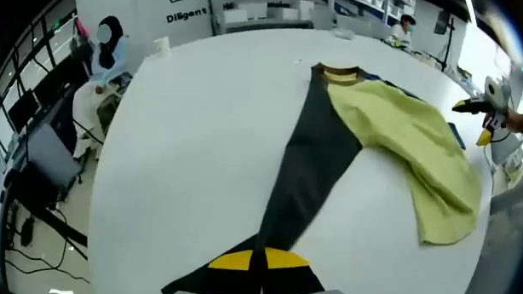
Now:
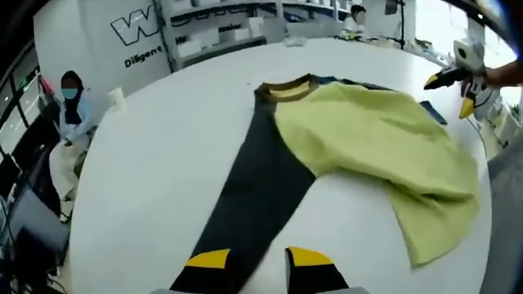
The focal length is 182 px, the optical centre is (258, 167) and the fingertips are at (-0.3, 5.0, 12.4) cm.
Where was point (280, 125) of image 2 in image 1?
[333, 100]
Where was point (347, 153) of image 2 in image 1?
[387, 134]
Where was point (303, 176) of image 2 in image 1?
[353, 144]
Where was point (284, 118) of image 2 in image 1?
[337, 96]
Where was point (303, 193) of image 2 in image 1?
[353, 157]
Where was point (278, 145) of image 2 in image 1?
[332, 114]
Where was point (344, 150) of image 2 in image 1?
[385, 131]
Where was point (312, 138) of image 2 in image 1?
[360, 115]
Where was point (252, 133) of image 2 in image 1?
[311, 100]
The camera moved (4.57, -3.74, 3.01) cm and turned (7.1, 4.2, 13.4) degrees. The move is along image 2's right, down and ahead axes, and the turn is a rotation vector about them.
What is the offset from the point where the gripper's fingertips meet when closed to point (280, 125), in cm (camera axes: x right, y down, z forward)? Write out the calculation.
Same point in image 1: (333, 100)
Lens distortion: too large to triangulate
Depth by eye ≈ 24.8 cm
Right of the camera ≈ 3.1 cm
Down from the camera ≈ -5.9 cm
From the fingertips = (right, down, depth) - fingertips = (3.1, -5.9, 24.8) - (-0.3, 5.0, 12.4) = (3.4, -10.9, 12.4) cm
Is that point where the fingertips would close? no
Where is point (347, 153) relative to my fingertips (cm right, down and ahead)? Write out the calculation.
Same point in image 1: (387, 134)
Lens distortion: too large to triangulate
Depth by eye ≈ 17.3 cm
Right of the camera ≈ 9.3 cm
Down from the camera ≈ -1.4 cm
From the fingertips = (right, down, depth) - fingertips = (9.3, -1.4, 17.3) - (-0.3, 5.0, 12.4) = (9.6, -6.4, 4.9) cm
Is that point where the fingertips would close? no
